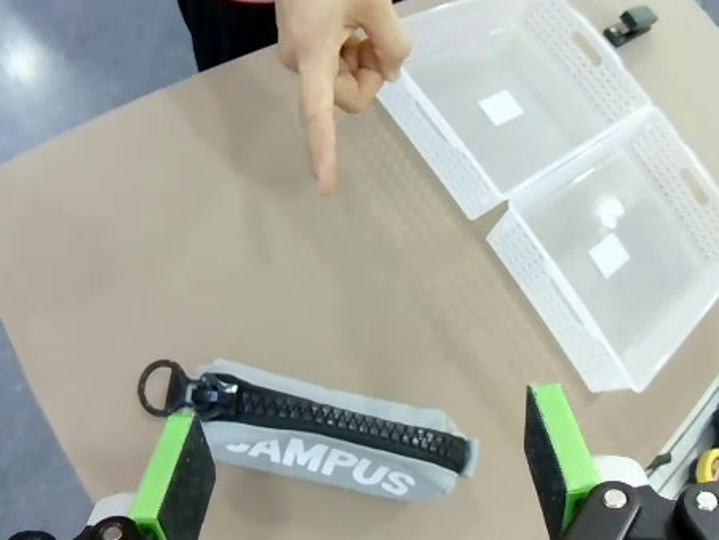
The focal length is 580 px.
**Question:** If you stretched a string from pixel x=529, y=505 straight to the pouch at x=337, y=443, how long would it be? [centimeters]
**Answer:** 23.0 centimeters.

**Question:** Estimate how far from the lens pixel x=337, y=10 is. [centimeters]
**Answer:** 34.9 centimeters.

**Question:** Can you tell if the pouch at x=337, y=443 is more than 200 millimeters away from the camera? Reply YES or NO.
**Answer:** YES.

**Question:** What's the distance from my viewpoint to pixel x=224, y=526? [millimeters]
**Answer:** 424 millimeters.

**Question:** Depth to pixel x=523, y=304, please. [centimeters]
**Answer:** 56.3 centimeters.

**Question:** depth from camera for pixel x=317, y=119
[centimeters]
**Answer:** 36.2 centimeters.

